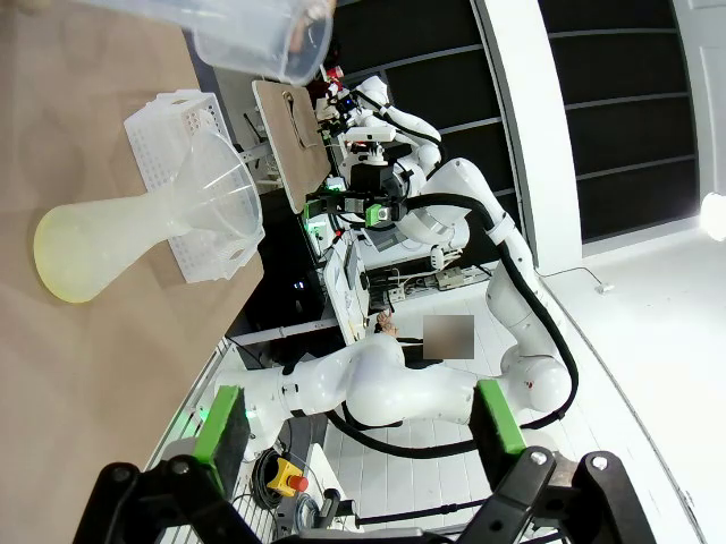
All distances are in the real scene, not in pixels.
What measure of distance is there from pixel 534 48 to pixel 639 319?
294.6 cm

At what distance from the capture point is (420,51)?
12.563 ft

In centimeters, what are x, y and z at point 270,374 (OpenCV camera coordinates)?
(-18.4, 19.3, 80.3)

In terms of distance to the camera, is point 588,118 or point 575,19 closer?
point 575,19

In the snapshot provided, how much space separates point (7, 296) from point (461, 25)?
4.521 metres

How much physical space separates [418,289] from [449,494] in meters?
2.741

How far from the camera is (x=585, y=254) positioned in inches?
183.95

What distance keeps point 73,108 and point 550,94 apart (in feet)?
14.661

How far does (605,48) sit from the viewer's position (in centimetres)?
348.7

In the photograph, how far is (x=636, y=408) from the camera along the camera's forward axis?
8.459ft

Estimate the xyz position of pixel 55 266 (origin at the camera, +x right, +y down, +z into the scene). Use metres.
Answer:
(-0.290, -0.012, 0.312)

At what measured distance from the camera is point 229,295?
2.356ft

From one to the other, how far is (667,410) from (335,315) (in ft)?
8.650

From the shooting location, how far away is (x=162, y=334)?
501 mm

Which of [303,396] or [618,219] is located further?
[618,219]

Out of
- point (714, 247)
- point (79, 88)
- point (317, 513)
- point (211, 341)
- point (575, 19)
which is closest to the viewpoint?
point (79, 88)

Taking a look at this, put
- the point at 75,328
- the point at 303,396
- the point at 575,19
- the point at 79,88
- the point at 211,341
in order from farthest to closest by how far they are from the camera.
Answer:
the point at 575,19 → the point at 303,396 → the point at 211,341 → the point at 79,88 → the point at 75,328

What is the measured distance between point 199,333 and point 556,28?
15.087 feet

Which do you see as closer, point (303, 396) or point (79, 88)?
point (79, 88)

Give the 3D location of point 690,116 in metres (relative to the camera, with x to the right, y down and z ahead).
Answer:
(4.234, -2.106, 3.752)

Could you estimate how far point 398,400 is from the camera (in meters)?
0.694

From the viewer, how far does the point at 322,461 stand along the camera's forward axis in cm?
117.9

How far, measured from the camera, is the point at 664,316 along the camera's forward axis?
3274 mm
